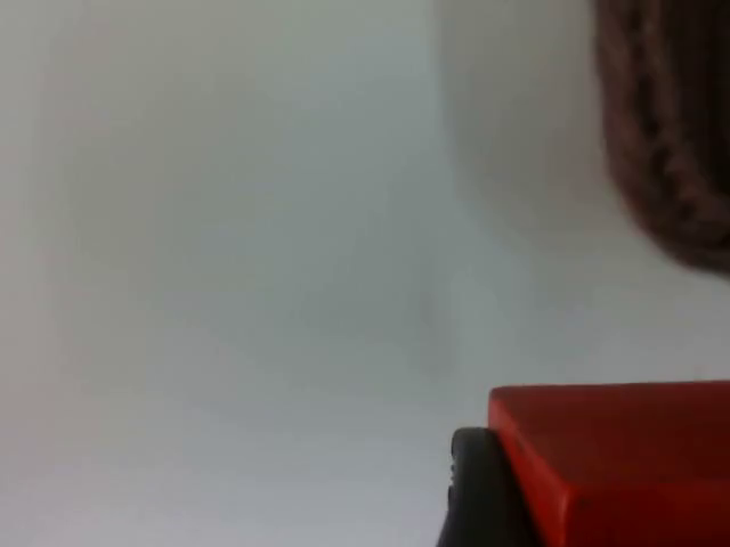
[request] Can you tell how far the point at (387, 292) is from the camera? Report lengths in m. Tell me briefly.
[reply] Depth: 0.227 m.
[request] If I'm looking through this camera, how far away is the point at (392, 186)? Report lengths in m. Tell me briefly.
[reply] 0.229 m or so.
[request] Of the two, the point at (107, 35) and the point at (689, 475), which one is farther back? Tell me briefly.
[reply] It's the point at (107, 35).
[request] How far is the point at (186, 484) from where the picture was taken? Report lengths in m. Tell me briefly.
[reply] Roughly 0.221 m from the viewpoint.
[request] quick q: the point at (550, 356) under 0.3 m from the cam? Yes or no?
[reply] Yes
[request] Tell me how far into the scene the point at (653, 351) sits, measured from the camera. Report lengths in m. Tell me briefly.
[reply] 0.231 m, roughly.
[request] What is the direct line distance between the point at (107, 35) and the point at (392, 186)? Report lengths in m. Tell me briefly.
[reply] Looks like 0.103 m.
